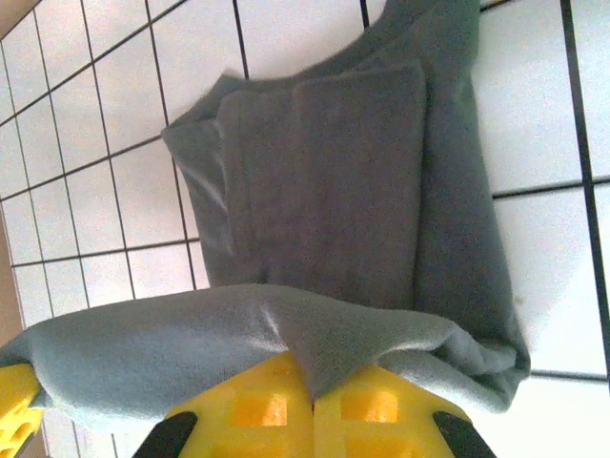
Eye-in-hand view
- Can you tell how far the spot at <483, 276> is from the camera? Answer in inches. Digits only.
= 8.3
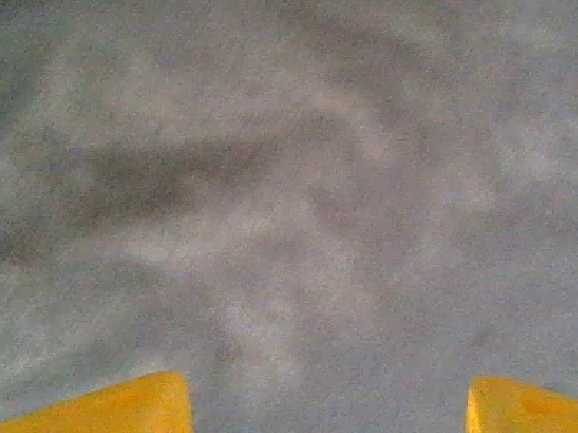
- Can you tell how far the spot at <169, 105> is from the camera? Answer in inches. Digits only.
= 5.3
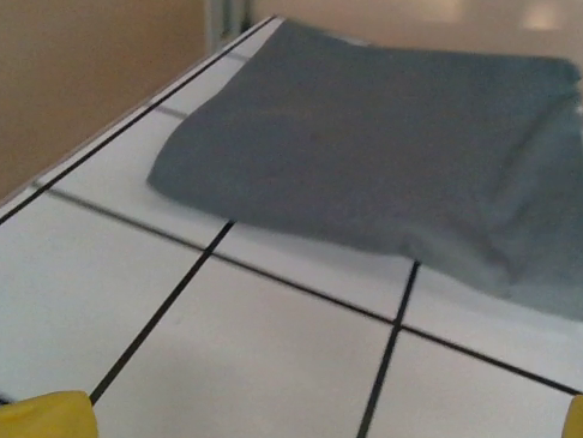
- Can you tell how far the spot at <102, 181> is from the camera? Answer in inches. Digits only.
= 10.7
